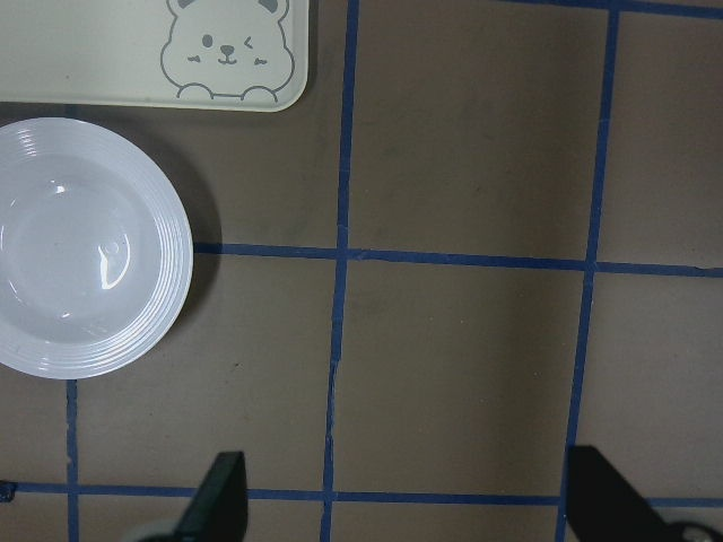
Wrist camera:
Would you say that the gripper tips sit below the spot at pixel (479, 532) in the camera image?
No.

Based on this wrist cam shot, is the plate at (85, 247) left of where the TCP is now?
Yes.

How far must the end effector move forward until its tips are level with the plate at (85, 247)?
Roughly 318 millimetres.

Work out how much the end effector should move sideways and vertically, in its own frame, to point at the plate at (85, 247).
Left: 265 millimetres, then up: 50 millimetres.

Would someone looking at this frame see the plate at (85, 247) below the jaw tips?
No.

